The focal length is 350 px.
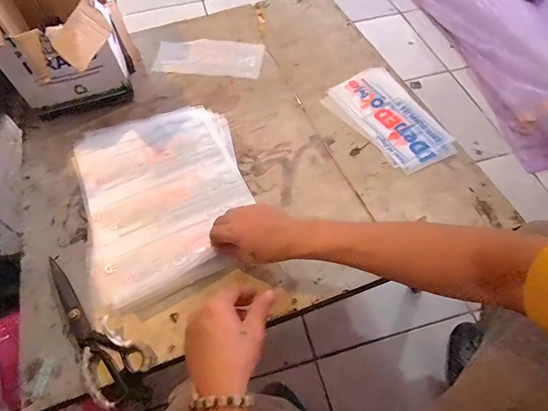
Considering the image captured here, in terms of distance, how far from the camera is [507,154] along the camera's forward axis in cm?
112.2

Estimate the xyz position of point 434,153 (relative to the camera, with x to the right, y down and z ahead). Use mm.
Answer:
(286, -94, 628)

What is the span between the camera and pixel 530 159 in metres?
1.19

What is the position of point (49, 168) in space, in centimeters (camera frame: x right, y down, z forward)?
(-41.0, -6.8, 62.8)

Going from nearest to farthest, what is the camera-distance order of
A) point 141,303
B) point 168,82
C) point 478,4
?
point 141,303 < point 168,82 < point 478,4

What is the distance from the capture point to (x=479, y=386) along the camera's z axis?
0.40 metres

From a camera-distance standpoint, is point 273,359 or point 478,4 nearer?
point 273,359

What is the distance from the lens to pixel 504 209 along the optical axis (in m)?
0.57

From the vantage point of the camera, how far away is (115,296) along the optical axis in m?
0.50

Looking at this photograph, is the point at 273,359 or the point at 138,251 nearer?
the point at 138,251

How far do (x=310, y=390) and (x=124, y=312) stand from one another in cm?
49.8

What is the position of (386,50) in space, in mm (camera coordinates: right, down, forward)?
(496, -684, 1549)

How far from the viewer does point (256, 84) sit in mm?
759

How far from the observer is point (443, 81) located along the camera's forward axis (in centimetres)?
134.7

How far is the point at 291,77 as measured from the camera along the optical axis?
30.01 inches

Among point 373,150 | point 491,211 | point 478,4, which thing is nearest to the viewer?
point 491,211

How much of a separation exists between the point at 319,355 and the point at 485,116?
100.2 cm

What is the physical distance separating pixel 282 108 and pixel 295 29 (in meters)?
0.24

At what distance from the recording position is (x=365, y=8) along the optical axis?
1.73 metres

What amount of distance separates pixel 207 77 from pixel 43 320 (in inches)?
21.81

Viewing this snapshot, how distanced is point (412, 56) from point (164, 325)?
147.1 centimetres

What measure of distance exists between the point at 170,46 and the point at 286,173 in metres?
0.44

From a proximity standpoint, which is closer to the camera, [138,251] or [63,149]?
[138,251]
